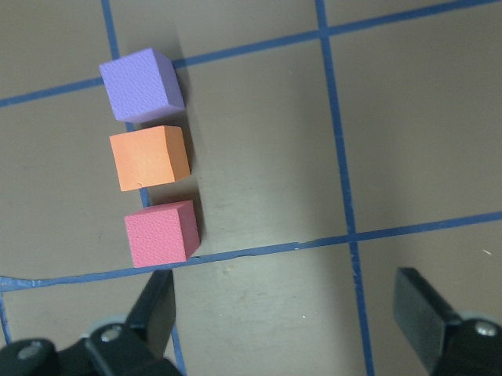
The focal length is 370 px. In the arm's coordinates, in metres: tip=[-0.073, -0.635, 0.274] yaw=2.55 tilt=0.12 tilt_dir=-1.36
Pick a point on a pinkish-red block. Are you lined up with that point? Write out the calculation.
Pinkish-red block: at (162, 234)
Going straight down, the gripper lands at: (293, 190)
Gap right in the image ≈ -0.141 m
Gap up in the image ≈ -0.041 m
Image right, in the arm's axes = (cos(yaw), sin(yaw)) = (cos(2.55), sin(2.55)) = (-0.830, 0.558)
Image up, in the arm's axes = (-sin(yaw), cos(yaw)) = (-0.558, -0.830)
Move = gap right * image right + gap up * image up = -0.141 * (-0.830, 0.558) + (-0.041) * (-0.558, -0.830) = (0.140, -0.045) m
New position = tip + move = (-0.073, -0.635) + (0.140, -0.045) = (0.067, -0.680) m
Distance to move = sqrt(0.140^2 + (-0.045)^2) = 0.147 m
Lined up (within 0.02 m)? 0.147 >= 0.02, so no
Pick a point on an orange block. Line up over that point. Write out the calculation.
Orange block: at (150, 154)
Going straight down, the gripper lands at: (293, 190)
Gap right in the image ≈ -0.149 m
Gap up in the image ≈ 0.046 m
Image right, in the arm's axes = (cos(yaw), sin(yaw)) = (cos(2.55), sin(2.55)) = (-0.830, 0.558)
Image up, in the arm's axes = (-sin(yaw), cos(yaw)) = (-0.558, -0.830)
Move = gap right * image right + gap up * image up = -0.149 * (-0.830, 0.558) + 0.046 * (-0.558, -0.830) = (0.098, -0.121) m
New position = tip + move = (-0.073, -0.635) + (0.098, -0.121) = (0.025, -0.756) m
Distance to move = sqrt(0.098^2 + (-0.121)^2) = 0.156 m
Lined up already (within 0.02 m)? 0.156 >= 0.02, so no
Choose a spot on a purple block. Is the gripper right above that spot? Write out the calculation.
Purple block: at (140, 80)
Going straight down, the gripper lands at: (293, 190)
Gap right in the image ≈ -0.155 m
Gap up in the image ≈ 0.123 m
Image right, in the arm's axes = (cos(yaw), sin(yaw)) = (cos(2.55), sin(2.55)) = (-0.830, 0.558)
Image up, in the arm's axes = (-sin(yaw), cos(yaw)) = (-0.558, -0.830)
Move = gap right * image right + gap up * image up = -0.155 * (-0.830, 0.558) + 0.123 * (-0.558, -0.830) = (0.060, -0.189) m
New position = tip + move = (-0.073, -0.635) + (0.060, -0.189) = (-0.013, -0.824) m
Distance to move = sqrt(0.060^2 + (-0.189)^2) = 0.198 m
Lined up (within 0.02 m)? 0.198 >= 0.02, so no
